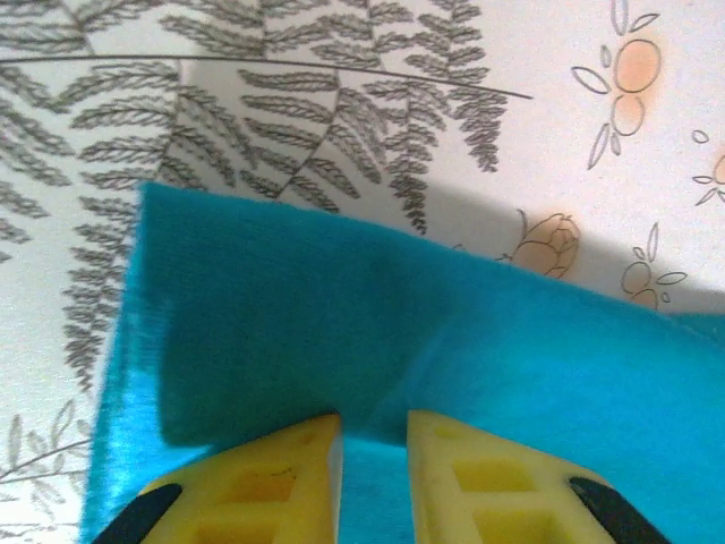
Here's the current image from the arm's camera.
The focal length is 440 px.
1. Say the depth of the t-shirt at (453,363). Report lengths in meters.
0.092 meters
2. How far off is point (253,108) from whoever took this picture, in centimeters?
7.2 centimeters
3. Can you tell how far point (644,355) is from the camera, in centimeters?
10.7 centimeters
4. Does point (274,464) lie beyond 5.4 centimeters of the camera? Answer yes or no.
Yes
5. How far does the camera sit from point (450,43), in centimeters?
8.0 centimeters
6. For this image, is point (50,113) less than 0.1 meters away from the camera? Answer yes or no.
Yes
